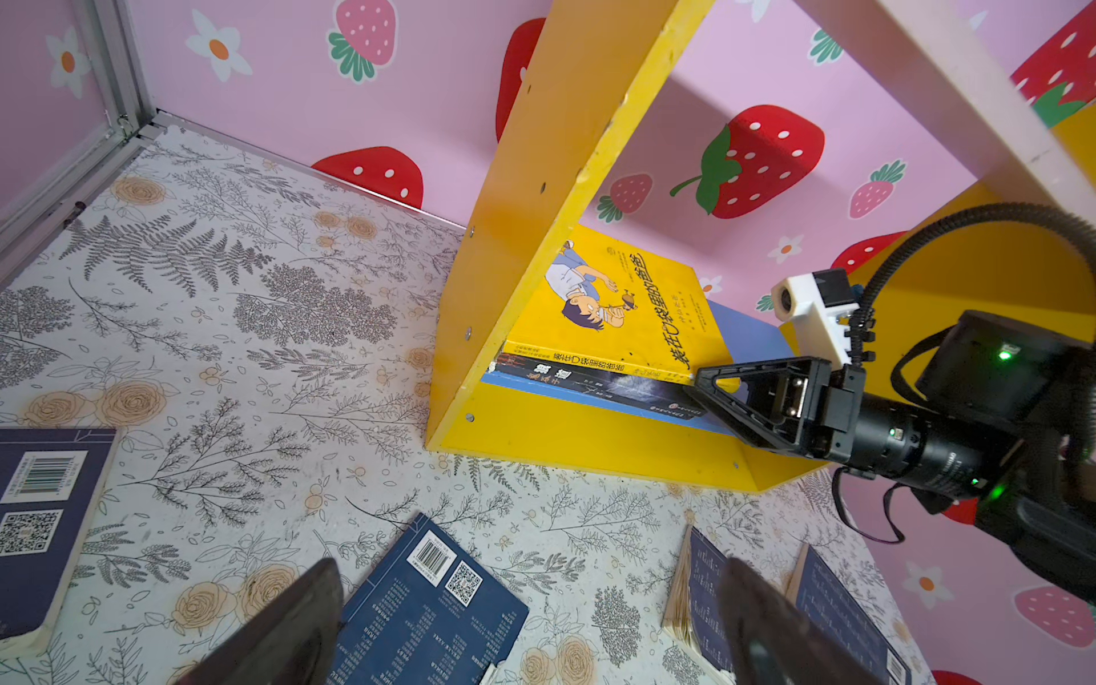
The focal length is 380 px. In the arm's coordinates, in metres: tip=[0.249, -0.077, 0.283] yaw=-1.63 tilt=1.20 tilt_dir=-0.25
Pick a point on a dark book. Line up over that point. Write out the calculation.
Dark book: pixel (598, 384)
Spot straight below the gripper: (372, 661)
Gap right in the image ≈ 0.116 m
Gap up in the image ≈ 0.164 m
Image right, in the arm's axes = (cos(yaw), sin(yaw)) = (cos(-1.63), sin(-1.63)) = (-0.059, -0.998)
Image up, in the arm's axes = (-sin(yaw), cos(yaw)) = (0.998, -0.059)
Move = gap right × image right + gap up × image up = 0.116 × (-0.059, -0.998) + 0.164 × (0.998, -0.059) = (0.157, -0.125) m
Target = tip + move = (0.249, -0.077) + (0.157, -0.125) = (0.406, -0.202) m
Distance to move = √(0.157² + (-0.125)²) = 0.201 m
Lined up before moving (within 0.02 m)? 0.201 ≥ 0.02, so no
